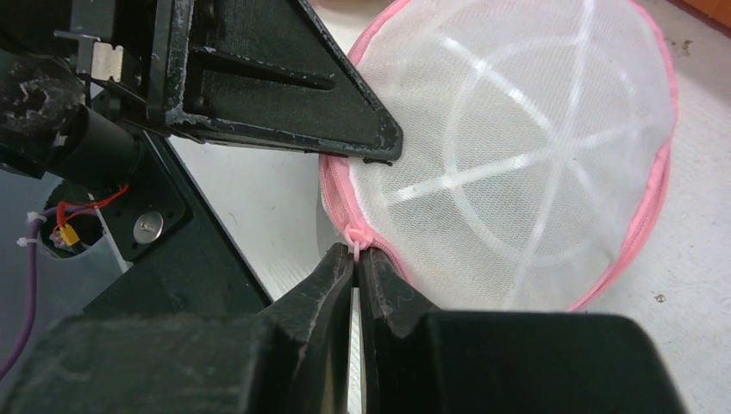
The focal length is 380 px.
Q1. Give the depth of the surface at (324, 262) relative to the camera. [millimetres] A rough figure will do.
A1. 119 millimetres

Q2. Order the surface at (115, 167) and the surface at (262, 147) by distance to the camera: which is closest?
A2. the surface at (262, 147)

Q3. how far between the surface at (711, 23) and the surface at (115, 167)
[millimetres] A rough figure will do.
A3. 486 millimetres

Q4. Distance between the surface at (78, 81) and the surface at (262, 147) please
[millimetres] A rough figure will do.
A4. 215 millimetres

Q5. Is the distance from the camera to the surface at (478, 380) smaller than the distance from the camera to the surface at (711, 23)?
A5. yes

